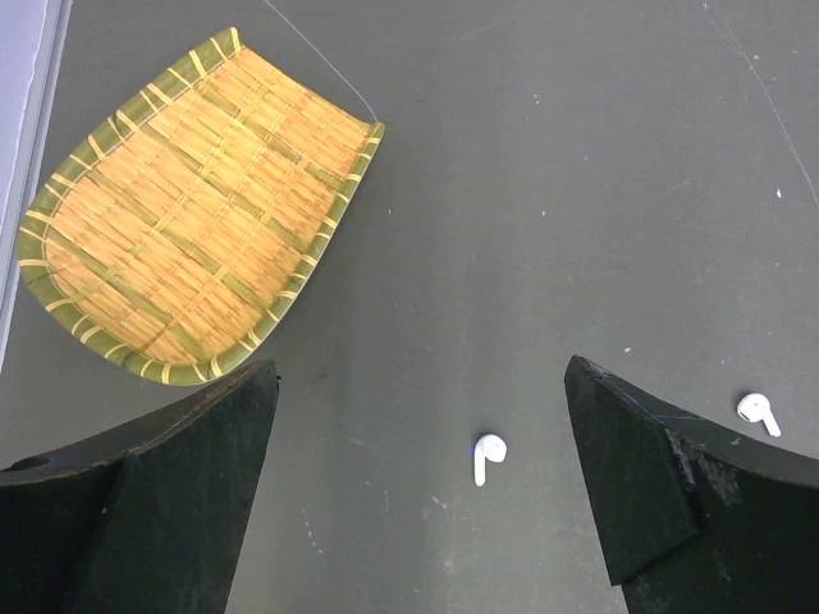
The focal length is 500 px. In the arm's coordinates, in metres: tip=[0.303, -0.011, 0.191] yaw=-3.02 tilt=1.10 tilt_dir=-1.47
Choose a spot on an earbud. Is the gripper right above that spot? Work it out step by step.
Earbud: at (755, 408)
Spot straight below the gripper: (414, 400)
Offset right in the image: about 0.218 m
Offset up in the image: about -0.006 m
Image right, in the arm's axes = (cos(yaw), sin(yaw)) = (cos(-3.02), sin(-3.02)) = (-0.993, -0.121)
Image up, in the arm's axes = (-sin(yaw), cos(yaw)) = (0.121, -0.993)
Move = offset right * image right + offset up * image up = 0.218 * (-0.993, -0.121) + (-0.006) * (0.121, -0.993) = (-0.217, -0.020) m
Goal = tip + move = (0.303, -0.011) + (-0.217, -0.020) = (0.086, -0.031) m
Distance to move = sqrt((-0.217)^2 + (-0.020)^2) = 0.218 m
Lined up (within 0.02 m)? 0.218 >= 0.02, so no
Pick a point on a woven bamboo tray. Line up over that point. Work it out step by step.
Woven bamboo tray: at (177, 233)
Spot straight below the gripper: (414, 400)
Offset right in the image: about -0.155 m
Offset up in the image: about 0.107 m
Image right, in the arm's axes = (cos(yaw), sin(yaw)) = (cos(-3.02), sin(-3.02)) = (-0.993, -0.121)
Image up, in the arm's axes = (-sin(yaw), cos(yaw)) = (0.121, -0.993)
Move = offset right * image right + offset up * image up = -0.155 * (-0.993, -0.121) + 0.107 * (0.121, -0.993) = (0.167, -0.087) m
Goal = tip + move = (0.303, -0.011) + (0.167, -0.087) = (0.470, -0.098) m
Distance to move = sqrt(0.167^2 + (-0.087)^2) = 0.188 m
Lined up before the move (within 0.02 m)? 0.188 >= 0.02, so no
